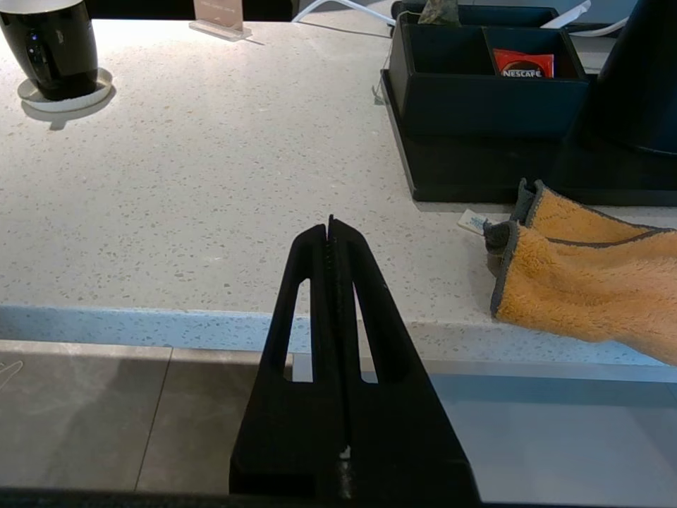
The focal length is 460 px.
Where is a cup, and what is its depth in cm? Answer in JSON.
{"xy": [46, 25], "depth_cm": 44.9}
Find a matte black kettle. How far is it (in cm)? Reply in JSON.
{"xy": [666, 96], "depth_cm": 40.5}
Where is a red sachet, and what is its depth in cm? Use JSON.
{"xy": [519, 64], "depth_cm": 45.6}
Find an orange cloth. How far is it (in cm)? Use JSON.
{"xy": [607, 279], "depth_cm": 27.2}
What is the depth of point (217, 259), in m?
0.328
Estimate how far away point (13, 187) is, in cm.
39.0
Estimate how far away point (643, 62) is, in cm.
41.1
